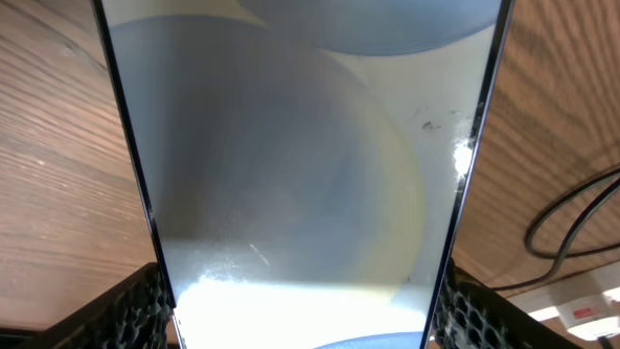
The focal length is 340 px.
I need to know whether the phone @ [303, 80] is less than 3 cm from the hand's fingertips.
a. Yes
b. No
b
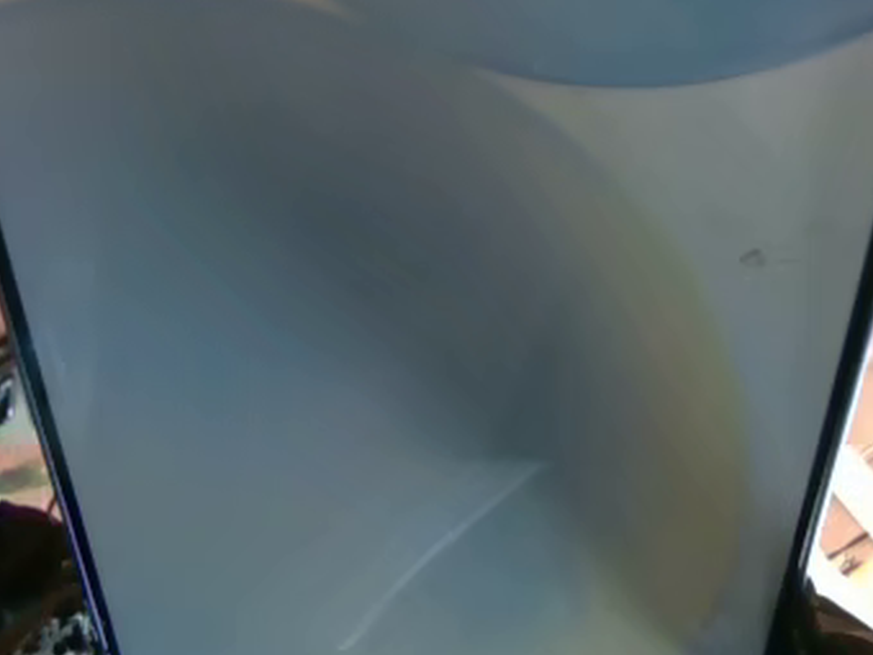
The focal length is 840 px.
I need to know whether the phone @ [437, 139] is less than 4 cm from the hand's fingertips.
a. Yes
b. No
b
